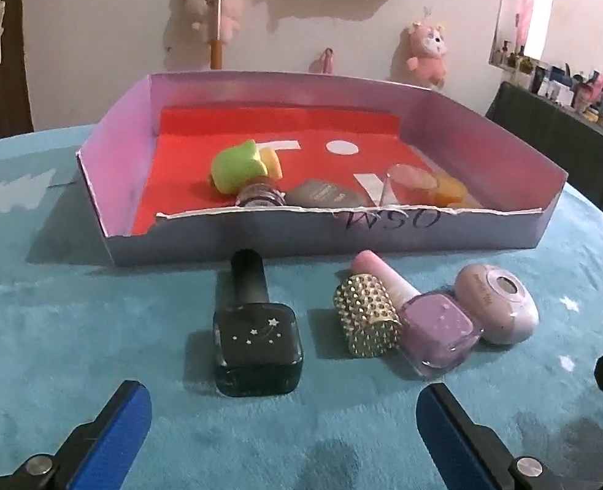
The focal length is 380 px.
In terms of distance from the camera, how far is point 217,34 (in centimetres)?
99.1

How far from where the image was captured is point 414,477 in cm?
11.7

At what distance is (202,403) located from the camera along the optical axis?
13.4cm

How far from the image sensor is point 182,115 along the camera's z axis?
34.7 centimetres

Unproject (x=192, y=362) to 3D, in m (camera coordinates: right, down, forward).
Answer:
(-0.046, 0.049, 0.150)

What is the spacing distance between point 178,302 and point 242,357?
0.06 m

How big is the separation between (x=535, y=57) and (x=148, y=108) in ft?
5.57

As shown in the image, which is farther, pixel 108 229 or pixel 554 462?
pixel 108 229

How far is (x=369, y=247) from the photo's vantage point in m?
0.22

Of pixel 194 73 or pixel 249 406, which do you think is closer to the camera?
pixel 249 406

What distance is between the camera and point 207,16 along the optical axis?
97.4 centimetres

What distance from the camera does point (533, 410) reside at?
0.472ft

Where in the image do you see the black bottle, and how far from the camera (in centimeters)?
(257, 344), 13.9 centimeters

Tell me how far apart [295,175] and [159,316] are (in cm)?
18.0

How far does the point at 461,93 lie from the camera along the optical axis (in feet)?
4.53

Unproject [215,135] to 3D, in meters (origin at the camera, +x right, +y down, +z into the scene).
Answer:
(-0.085, -0.110, 0.361)

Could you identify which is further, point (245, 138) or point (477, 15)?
point (477, 15)

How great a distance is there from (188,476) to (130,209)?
17.7cm
